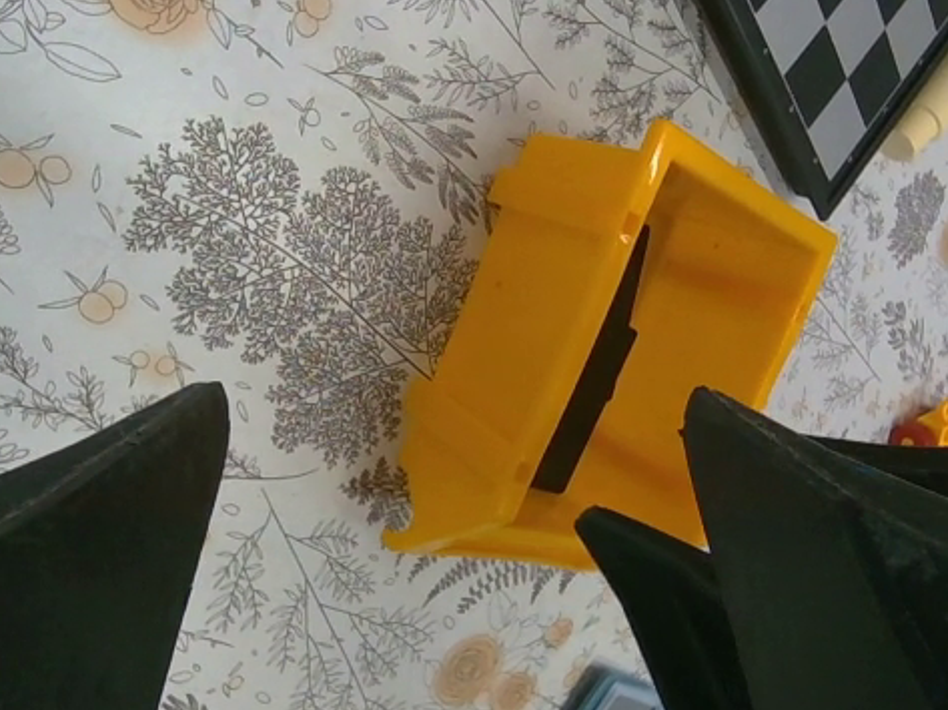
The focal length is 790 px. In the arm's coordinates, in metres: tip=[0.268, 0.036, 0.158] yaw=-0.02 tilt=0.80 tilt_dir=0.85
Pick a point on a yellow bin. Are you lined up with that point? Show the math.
Yellow bin: pixel (734, 261)
Going straight down, the gripper lands at: (220, 256)
Offset right in the image ~ 0.207 m
Offset up in the image ~ -0.018 m
Image right, in the arm's axes = (cos(yaw), sin(yaw)) = (cos(-0.02), sin(-0.02)) = (1.000, -0.020)
Image up, in the arm's axes = (-sin(yaw), cos(yaw)) = (0.020, 1.000)
Move = offset right * image right + offset up * image up = 0.207 * (1.000, -0.020) + (-0.018) * (0.020, 1.000) = (0.207, -0.022) m
New position = tip + move = (0.268, 0.036) + (0.207, -0.022) = (0.475, 0.014) m
Length of the move = sqrt(0.207**2 + (-0.022)**2) = 0.208 m
Lined up (within 0.02 m)? 0.208 >= 0.02, so no
